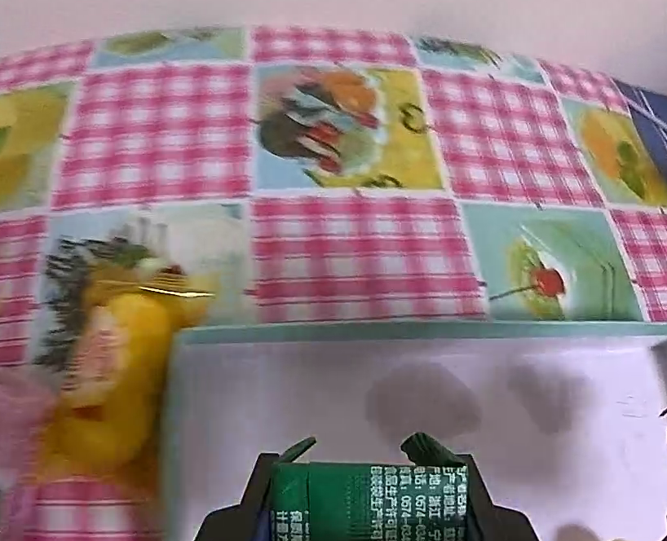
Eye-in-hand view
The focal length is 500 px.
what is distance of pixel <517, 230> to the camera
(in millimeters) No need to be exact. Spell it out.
three hundred four millimetres
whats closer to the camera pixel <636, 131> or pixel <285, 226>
pixel <285, 226>
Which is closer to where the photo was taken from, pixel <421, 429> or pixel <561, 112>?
pixel <421, 429>
